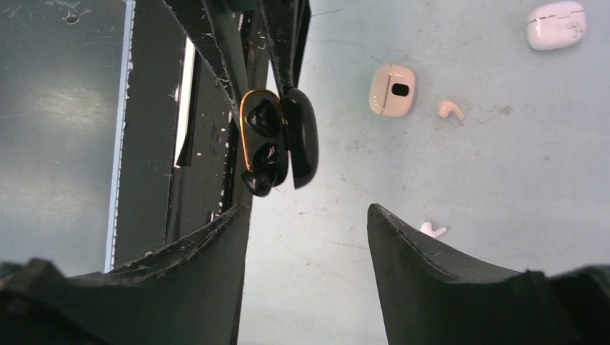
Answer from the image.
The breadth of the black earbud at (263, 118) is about 1.9 cm.
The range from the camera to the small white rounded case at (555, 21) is 31.0 cm.
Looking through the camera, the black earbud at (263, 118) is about 15.8 cm away.
